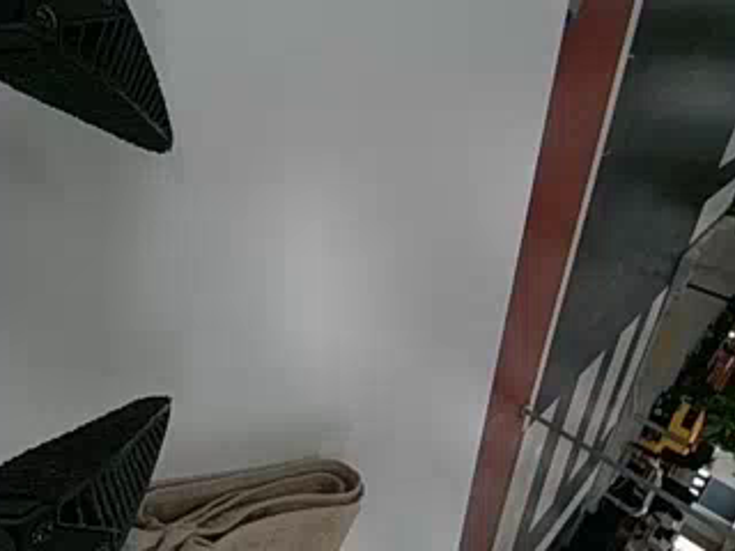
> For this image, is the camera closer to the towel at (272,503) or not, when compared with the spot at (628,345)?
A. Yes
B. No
A. Yes
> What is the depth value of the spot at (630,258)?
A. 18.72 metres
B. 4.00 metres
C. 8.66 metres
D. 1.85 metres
B. 4.00 metres
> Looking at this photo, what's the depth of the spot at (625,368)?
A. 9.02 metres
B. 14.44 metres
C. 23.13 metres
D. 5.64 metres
D. 5.64 metres
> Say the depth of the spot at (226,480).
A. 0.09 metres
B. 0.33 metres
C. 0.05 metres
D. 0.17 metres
B. 0.33 metres
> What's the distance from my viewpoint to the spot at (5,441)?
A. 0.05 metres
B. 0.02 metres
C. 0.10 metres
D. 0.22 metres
D. 0.22 metres
